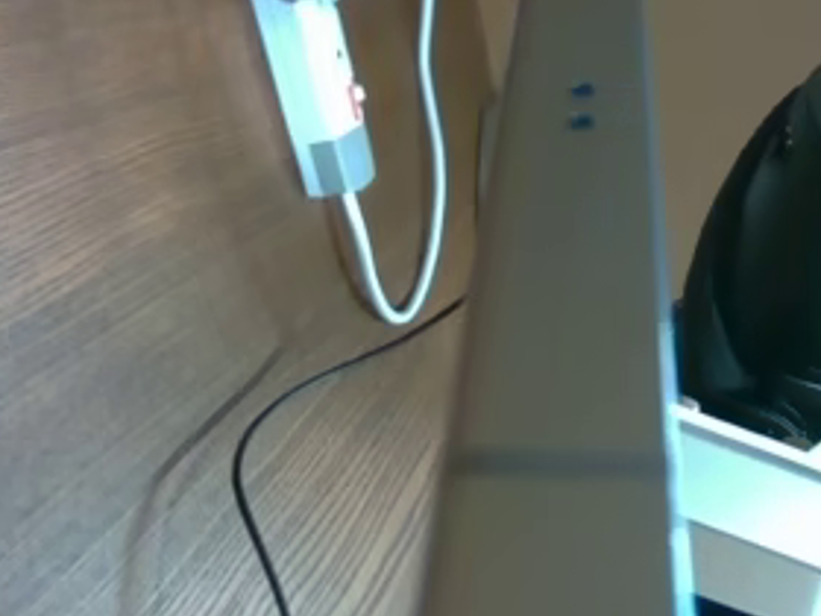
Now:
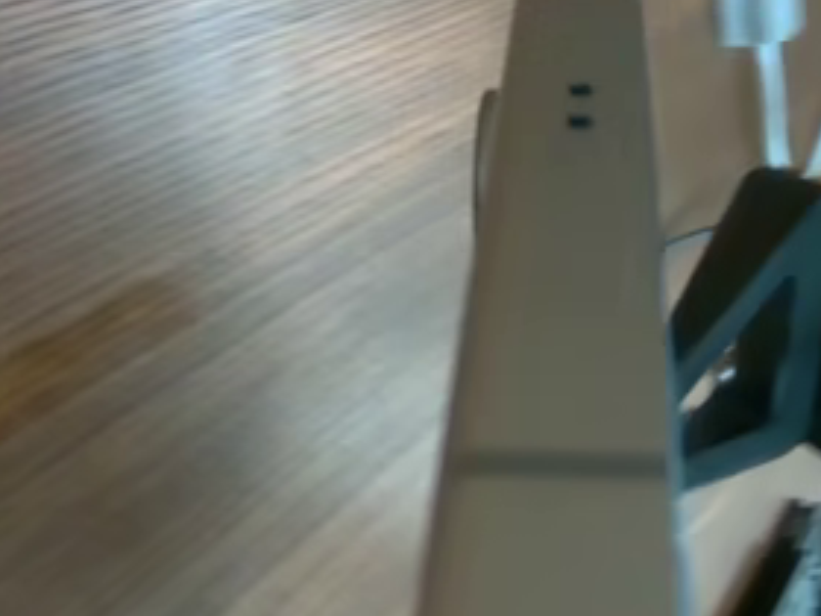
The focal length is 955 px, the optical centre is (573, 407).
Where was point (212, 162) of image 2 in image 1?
out of view
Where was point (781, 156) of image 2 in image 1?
[380, 290]
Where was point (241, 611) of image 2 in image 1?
out of view
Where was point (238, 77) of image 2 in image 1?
out of view
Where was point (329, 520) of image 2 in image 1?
out of view
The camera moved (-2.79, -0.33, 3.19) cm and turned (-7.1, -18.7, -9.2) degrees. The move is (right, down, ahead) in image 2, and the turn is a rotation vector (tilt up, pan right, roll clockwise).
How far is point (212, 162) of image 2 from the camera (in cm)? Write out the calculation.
In image 1: out of view, so can't triangulate
Depth ≈ 23.5 cm
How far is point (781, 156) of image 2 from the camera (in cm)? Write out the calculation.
In image 1: (380, 290)
Lens distortion: small
With the camera's turn undone = (380, 290) rotated by (7.1, 18.7, 9.2) degrees = (724, 164)
Disparity in x = 724 - 781 = -57 px
Pixels from centre = 724 - 573 = 151 px
Depth = (focal length · move right - pixels from centre · move ahead) / disparity = (955 · (-2.79) - 151 · 3.19) / (-57) = (-2664.45 - 481.69) / (-57) = -3146.14 / (-57) = 55.2 cm
